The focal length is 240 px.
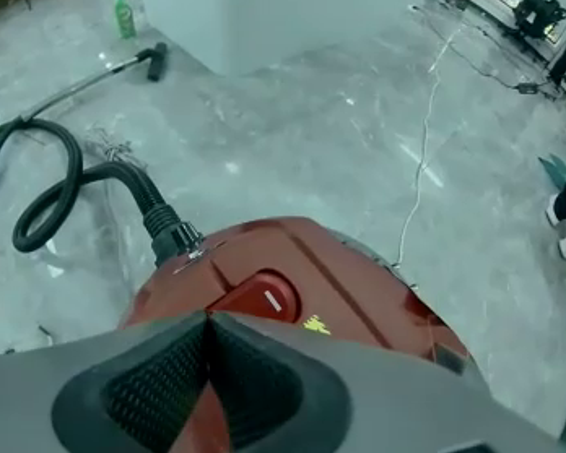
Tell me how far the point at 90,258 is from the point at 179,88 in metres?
0.683

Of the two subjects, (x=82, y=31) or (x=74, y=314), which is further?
(x=82, y=31)

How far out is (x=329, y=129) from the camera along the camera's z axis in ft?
2.732

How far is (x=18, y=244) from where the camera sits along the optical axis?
0.370 m

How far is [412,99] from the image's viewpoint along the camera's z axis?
1036 mm

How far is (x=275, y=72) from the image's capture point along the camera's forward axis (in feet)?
2.974

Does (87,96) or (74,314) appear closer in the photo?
(74,314)

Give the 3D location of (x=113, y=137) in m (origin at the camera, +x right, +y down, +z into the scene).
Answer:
(-0.542, -0.288, 0.635)

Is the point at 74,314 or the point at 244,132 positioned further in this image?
the point at 244,132

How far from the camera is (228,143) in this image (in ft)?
2.357

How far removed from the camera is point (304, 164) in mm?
749

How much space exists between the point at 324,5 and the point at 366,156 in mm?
674

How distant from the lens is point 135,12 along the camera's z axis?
3.256 feet

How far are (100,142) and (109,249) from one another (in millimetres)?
380

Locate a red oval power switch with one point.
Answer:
[256,299]

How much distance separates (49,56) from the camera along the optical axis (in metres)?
0.721

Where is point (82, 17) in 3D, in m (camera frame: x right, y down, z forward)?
(-1.246, -1.410, 0.913)

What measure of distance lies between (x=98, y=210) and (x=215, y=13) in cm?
73.8
